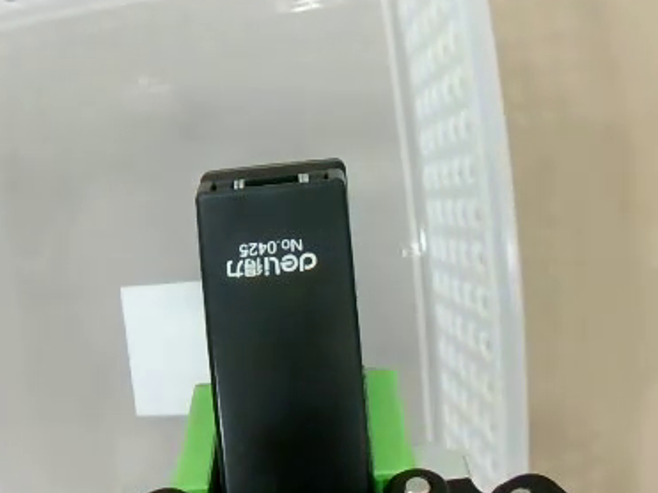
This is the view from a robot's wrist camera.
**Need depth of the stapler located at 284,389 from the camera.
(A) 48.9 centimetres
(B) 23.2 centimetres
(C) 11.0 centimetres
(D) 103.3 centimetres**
C

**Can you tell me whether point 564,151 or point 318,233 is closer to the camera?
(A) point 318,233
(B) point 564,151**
A

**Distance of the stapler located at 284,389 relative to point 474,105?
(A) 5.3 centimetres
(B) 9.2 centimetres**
B

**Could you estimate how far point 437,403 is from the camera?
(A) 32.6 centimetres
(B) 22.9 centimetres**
B

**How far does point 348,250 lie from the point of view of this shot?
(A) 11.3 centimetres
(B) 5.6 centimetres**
A

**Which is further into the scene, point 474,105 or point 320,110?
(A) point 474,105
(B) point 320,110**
B

